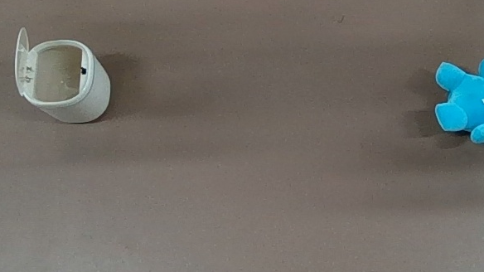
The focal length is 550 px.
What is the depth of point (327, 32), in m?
1.184
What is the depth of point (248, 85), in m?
1.144
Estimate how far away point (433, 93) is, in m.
1.124
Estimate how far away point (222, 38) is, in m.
1.185
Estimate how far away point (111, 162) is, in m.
1.096
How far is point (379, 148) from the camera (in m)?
1.088
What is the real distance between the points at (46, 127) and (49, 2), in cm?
29.3
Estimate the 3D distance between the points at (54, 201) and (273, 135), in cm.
44.9
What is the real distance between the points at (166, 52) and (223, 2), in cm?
16.9
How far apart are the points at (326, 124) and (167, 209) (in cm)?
35.6
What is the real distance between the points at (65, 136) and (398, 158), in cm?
67.5
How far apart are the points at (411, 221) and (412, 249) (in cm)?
5.0
